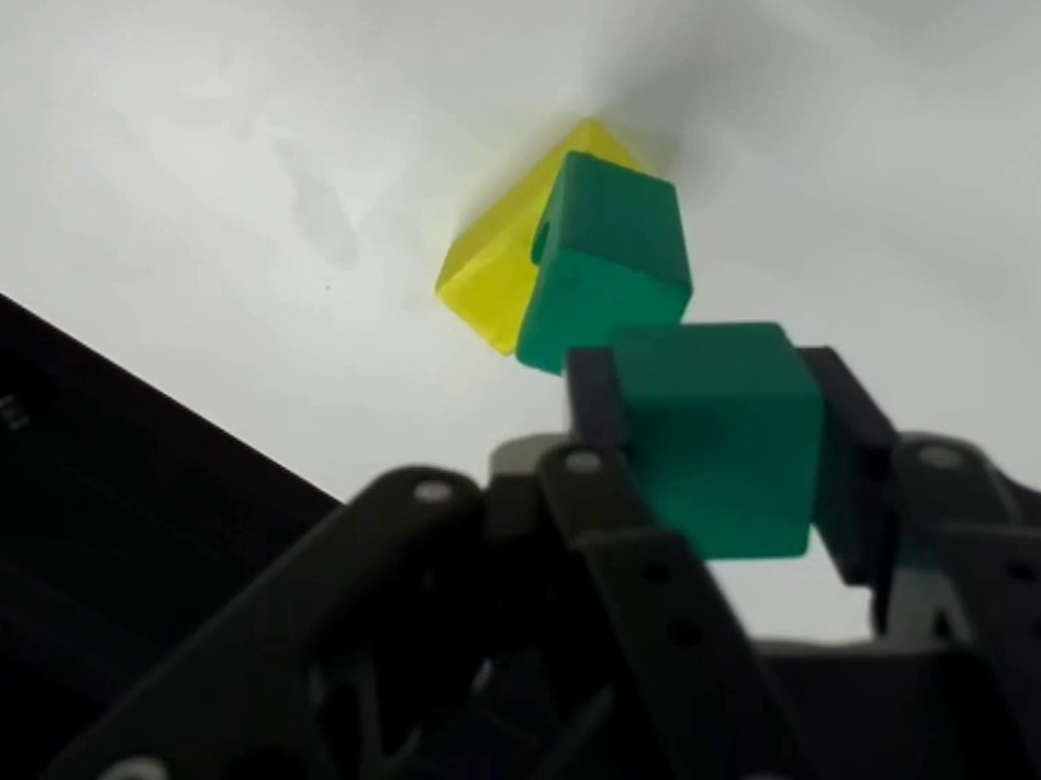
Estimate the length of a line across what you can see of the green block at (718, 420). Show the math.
True size ~ 3.8 cm
Edges: (714, 325), (724, 558)
Apparent size = sqrt((724 - 714)**2 + (558 - 325)**2) = 233 px
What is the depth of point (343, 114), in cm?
29.0
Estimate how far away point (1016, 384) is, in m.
0.31
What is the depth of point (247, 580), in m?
1.32
